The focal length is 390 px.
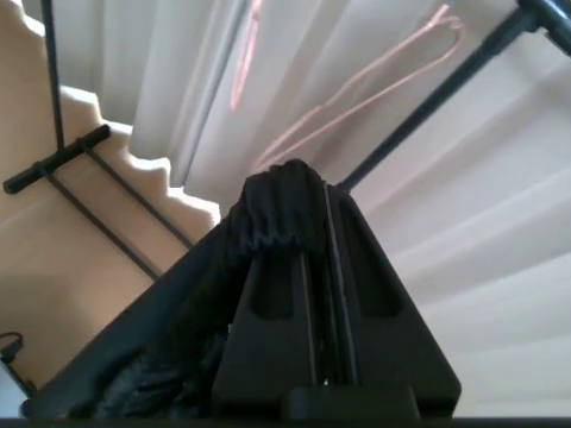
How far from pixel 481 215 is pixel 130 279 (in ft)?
3.429

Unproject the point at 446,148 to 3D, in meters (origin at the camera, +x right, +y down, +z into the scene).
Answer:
(0.319, -0.130, 0.765)

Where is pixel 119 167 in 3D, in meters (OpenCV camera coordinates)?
(-0.605, -0.173, 1.415)

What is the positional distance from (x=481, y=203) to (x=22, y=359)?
1228 mm

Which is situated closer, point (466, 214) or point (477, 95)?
point (477, 95)

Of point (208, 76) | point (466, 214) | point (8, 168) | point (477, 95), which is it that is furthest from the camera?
point (8, 168)

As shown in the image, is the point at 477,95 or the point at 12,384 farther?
the point at 12,384

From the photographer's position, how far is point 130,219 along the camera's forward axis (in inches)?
53.06

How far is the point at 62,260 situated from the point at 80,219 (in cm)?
15.1

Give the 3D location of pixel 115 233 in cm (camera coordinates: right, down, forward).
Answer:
(-57.0, 6.6, 130.4)

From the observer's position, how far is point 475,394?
121.1 cm

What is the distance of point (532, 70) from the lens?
589 mm

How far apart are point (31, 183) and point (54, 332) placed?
0.499 metres

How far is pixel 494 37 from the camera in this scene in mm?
367

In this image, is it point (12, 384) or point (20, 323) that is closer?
point (12, 384)

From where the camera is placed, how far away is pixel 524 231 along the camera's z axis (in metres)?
0.753

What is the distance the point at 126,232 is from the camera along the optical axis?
52.09 inches

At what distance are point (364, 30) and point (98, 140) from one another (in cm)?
109.7

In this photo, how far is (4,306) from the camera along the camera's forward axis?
1.094 meters

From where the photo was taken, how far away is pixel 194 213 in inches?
57.28

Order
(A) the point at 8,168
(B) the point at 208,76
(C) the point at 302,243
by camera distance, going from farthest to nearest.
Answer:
(A) the point at 8,168
(B) the point at 208,76
(C) the point at 302,243

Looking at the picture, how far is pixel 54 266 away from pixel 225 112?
724 mm

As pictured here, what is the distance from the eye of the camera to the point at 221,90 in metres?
0.973
